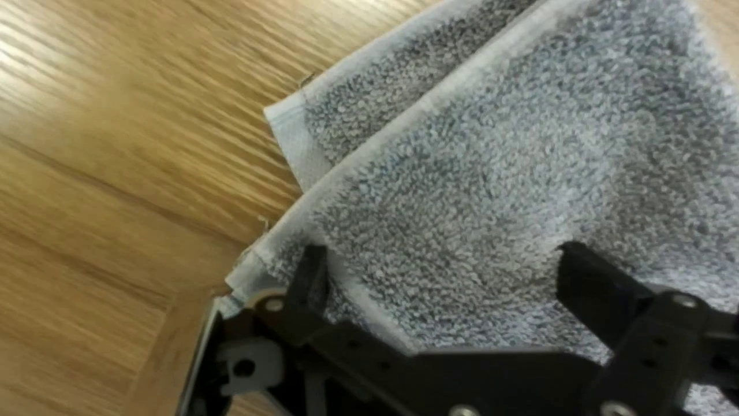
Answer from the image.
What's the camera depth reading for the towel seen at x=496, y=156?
Depth: 15.1 cm.

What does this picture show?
A grey towel lies folded on a wood-grain surface, with a black gripper reaching in from the bottom of the view.

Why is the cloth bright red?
The cloth is actually grey, not red.

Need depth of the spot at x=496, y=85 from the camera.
Somewhere near 14.6 cm.

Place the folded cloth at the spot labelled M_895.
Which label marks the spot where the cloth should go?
The cloth should go to the spot labelled M_895.

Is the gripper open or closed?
It is open.

